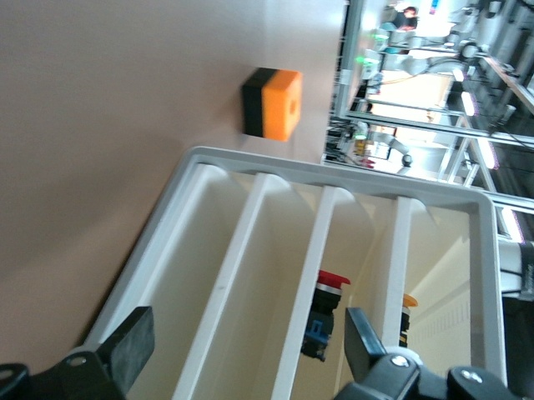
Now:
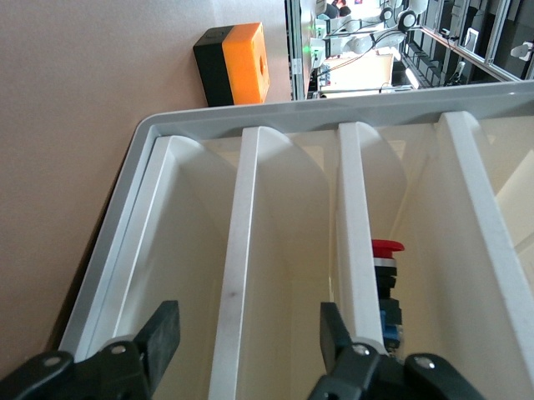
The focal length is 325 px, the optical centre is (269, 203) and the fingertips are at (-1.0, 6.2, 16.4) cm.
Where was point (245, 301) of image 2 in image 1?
[229, 295]
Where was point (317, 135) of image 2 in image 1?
[311, 187]
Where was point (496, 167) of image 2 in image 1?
[440, 240]
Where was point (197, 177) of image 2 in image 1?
[220, 194]
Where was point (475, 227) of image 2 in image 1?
[386, 283]
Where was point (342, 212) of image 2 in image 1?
[306, 250]
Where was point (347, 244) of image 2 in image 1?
[301, 273]
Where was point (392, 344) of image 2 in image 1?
[321, 346]
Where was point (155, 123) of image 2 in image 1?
[198, 154]
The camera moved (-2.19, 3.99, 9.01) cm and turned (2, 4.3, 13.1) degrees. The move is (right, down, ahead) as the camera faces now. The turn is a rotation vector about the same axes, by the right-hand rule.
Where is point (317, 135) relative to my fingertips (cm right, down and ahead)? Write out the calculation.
Match in image 1: (311, 187)
Lens distortion: small
With the camera's turn undone = (311, 187) rotated by (-2, -4.3, -13.1) degrees = (283, 192)
Shift in y = 192 - 135 = 57 px
Pixels from centre = 192 - 203 = -11 px
Depth = (focal length * move down - pixels from centre * move ahead) / shift = (325 * 3.99 - (-11) * 9.01) / 57 = (1296.75 - (-99.11)) / 57 = 1395.86 / 57 = 24.5 cm
Right of the camera = (x - centre x) * depth / focal length = (317 - 269) * 24.5 / 325 = 3.6 cm
Down from the camera = (y - centre y) * depth / focal length = (135 - 203) * 24.5 / 325 = -5.1 cm
From the fingertips = (right, down, depth) - fingertips = (3.6, -5.1, 24.5) - (-1.0, 6.2, 16.4) = (4.6, -11.3, 8.1) cm
Would the fingertips close on that exact spot? no
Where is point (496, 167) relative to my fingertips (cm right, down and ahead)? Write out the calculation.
Match in image 1: (440, 240)
Lens distortion: small
With the camera's turn undone = (440, 240) rotated by (-2, -4.3, -13.1) degrees = (416, 214)
Shift in x = 416 - 496 = -80 px
Pixels from centre = 416 - 269 = 147 px
Depth = (focal length * move right - pixels from centre * move ahead) / shift = (325 * (-2.19) - 147 * 9.01) / (-80) = (-711.75 - 1324.47) / (-80) = -2036.22 / (-80) = 25.5 cm
Right of the camera ≈ 18.1 cm
Down from the camera ≈ -2.9 cm
From the fingertips = (right, down, depth) - fingertips = (18.1, -2.9, 25.5) - (-1.0, 6.2, 16.4) = (19.1, -9.1, 9.1) cm
Would the fingertips close on that exact spot? no
